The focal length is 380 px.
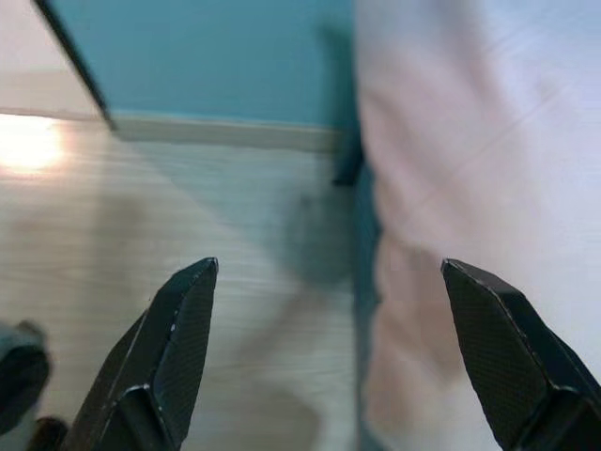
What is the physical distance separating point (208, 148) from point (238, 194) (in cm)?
12.0

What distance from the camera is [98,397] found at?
0.065 meters

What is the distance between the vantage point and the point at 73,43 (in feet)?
1.841

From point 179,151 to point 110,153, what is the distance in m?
0.131

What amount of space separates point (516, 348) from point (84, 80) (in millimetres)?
739

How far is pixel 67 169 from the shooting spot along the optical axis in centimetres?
72.5

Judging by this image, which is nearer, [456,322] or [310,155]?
[456,322]

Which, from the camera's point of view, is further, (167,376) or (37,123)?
(37,123)

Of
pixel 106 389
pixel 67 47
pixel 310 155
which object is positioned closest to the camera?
pixel 106 389

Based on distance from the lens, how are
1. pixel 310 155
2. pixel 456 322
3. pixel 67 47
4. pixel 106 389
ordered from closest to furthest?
pixel 106 389 < pixel 456 322 < pixel 67 47 < pixel 310 155

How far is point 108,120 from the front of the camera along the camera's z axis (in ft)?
2.365

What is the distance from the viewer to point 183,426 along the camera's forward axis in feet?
0.258

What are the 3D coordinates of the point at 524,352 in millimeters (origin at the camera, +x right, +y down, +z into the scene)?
(44, 26, 74)

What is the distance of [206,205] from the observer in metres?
0.724

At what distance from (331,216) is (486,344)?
65.3 cm

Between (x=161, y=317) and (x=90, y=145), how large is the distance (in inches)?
31.17

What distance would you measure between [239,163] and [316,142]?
160mm

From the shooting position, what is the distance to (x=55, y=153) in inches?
28.48

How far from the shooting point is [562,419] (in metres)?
0.069

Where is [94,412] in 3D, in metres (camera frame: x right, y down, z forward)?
(-0.034, 0.032, 0.063)

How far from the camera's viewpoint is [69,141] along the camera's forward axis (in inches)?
29.11

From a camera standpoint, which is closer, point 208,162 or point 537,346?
point 537,346

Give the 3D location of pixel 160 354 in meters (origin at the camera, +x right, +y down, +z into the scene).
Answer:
(-0.026, 0.025, 0.071)
